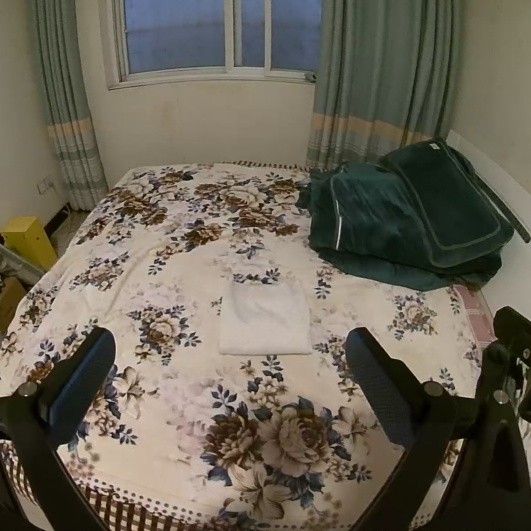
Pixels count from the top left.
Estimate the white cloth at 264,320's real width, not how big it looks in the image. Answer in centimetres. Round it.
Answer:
27 cm
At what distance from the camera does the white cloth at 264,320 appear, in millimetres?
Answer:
790 mm
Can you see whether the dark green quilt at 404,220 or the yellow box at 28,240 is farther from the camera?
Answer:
the yellow box
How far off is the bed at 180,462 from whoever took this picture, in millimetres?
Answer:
491 mm
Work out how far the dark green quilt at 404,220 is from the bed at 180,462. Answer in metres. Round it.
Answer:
0.99 m
